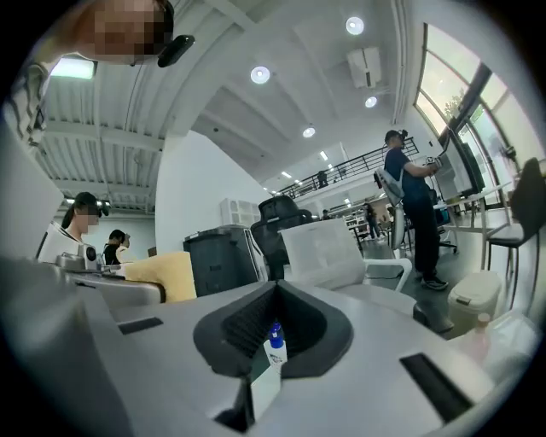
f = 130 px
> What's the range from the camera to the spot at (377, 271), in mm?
In this image, the depth of the spot at (377, 271) is roughly 633 millimeters.
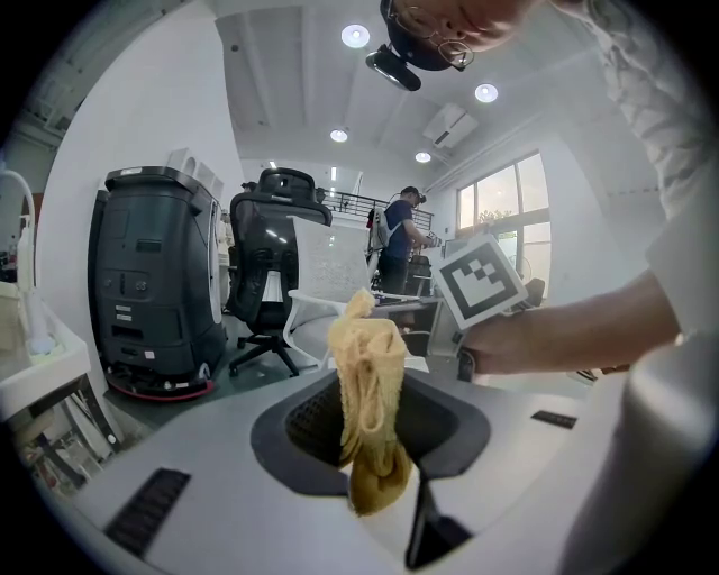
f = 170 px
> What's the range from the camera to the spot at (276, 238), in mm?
In this image, the depth of the spot at (276, 238) is roughly 774 millimeters.
